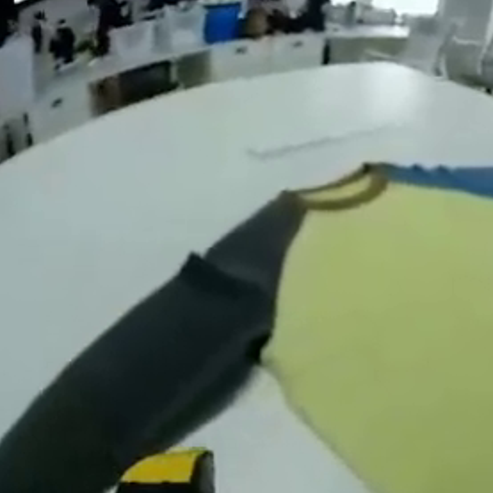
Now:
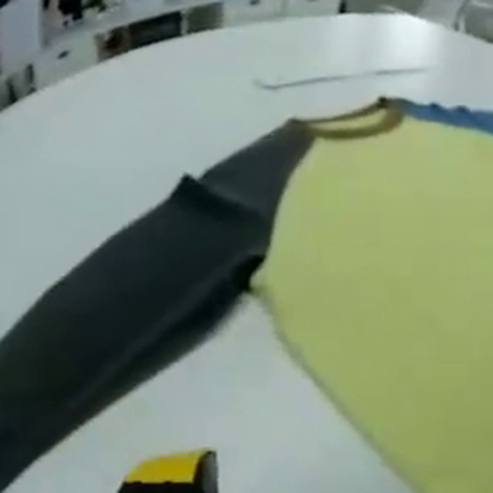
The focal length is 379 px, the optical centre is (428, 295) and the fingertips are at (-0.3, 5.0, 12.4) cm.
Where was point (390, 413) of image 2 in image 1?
[387, 465]
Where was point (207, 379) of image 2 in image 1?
[228, 443]
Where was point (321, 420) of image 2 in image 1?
[329, 474]
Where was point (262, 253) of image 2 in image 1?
[269, 328]
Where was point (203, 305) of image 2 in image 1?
[219, 379]
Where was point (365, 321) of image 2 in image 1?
[362, 385]
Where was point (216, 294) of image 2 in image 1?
[229, 369]
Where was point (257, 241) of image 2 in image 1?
[262, 316]
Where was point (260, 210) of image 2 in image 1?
[262, 285]
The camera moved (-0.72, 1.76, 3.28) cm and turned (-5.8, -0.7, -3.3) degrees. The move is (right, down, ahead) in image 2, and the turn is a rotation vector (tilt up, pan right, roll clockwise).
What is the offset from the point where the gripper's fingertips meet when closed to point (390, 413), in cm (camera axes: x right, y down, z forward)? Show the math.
Same point in image 1: (387, 465)
Lens distortion: too large to triangulate
Depth ≈ 17.2 cm
Right of the camera ≈ -1.8 cm
Down from the camera ≈ 5.6 cm
Offset = (right, down, depth) - fingertips = (-1.8, 5.6, 17.2) - (-0.3, 5.0, 12.4) = (-1.5, 0.6, 4.8) cm
Would closing now pinch that exact spot? no
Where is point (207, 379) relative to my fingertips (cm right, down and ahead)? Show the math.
Same point in image 1: (228, 443)
Lens distortion: too large to triangulate
Depth ≈ 16.3 cm
Right of the camera ≈ -11.1 cm
Down from the camera ≈ 4.2 cm
Offset = (right, down, depth) - fingertips = (-11.1, 4.2, 16.3) - (-0.3, 5.0, 12.4) = (-10.8, -0.8, 3.9) cm
Would closing now pinch that exact spot? no
